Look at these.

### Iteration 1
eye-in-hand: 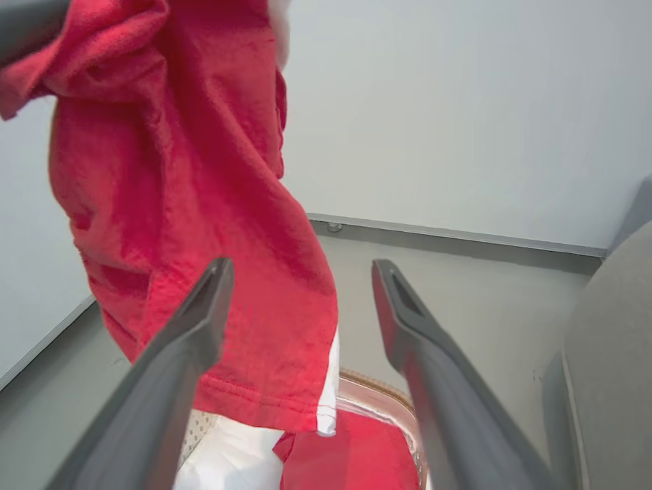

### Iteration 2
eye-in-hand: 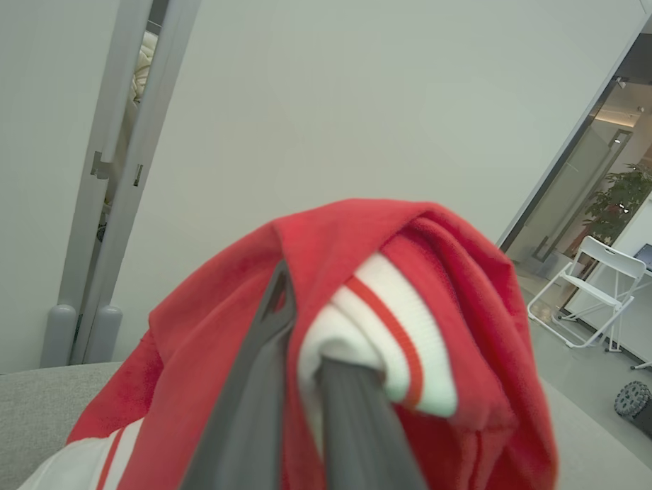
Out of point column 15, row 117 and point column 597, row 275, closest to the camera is point column 15, row 117.
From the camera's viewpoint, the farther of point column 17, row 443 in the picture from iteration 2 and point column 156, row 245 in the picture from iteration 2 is point column 156, row 245 in the picture from iteration 2.
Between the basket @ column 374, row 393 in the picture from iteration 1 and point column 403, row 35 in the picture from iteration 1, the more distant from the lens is point column 403, row 35 in the picture from iteration 1.
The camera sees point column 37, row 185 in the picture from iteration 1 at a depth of 0.551 metres.
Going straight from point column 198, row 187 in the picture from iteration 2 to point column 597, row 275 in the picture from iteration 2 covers 3.330 metres.
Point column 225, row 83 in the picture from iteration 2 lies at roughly 0.491 metres from the camera.
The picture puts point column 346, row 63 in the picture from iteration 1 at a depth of 0.632 metres.
